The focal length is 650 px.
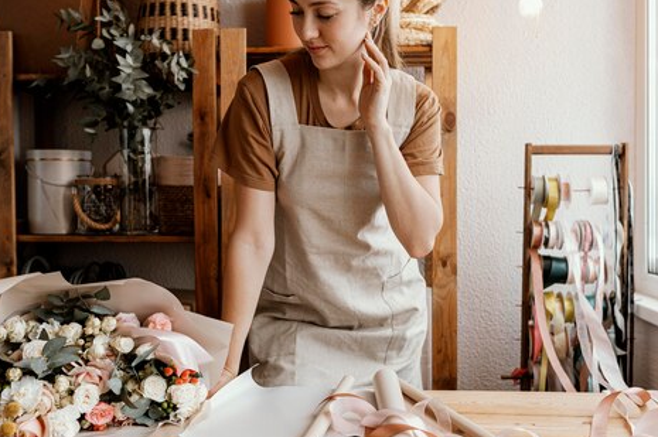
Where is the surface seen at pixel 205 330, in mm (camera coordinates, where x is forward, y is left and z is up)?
(894, 167, -152)

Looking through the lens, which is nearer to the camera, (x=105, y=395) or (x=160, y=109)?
(x=105, y=395)

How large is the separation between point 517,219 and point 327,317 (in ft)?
3.68

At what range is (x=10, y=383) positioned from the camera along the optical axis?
30.5 inches

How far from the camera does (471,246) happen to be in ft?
7.62

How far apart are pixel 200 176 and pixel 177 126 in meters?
0.47

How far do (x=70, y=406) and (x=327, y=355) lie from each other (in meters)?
0.71

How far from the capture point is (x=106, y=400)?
32.7 inches

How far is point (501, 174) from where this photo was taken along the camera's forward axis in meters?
2.30

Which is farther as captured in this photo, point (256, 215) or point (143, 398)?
point (256, 215)

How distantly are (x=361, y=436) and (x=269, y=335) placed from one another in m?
0.71

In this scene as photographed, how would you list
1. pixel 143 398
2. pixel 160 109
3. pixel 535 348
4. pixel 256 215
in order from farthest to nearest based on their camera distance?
pixel 160 109
pixel 535 348
pixel 256 215
pixel 143 398

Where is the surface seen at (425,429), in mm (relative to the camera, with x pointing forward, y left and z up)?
(720, -107, -233)

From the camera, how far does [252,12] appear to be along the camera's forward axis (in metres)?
2.34

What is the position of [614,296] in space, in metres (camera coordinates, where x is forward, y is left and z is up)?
(1.78, -0.80, -0.22)

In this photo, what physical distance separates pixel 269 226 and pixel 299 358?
0.29 metres

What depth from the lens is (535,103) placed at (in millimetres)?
2274

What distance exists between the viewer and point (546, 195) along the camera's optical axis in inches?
69.7

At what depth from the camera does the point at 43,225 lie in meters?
2.11

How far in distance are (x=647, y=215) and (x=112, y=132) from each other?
1.91 meters

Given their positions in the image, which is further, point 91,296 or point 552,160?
point 552,160

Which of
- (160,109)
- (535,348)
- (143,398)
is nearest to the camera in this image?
(143,398)

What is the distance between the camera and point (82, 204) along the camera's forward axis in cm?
210
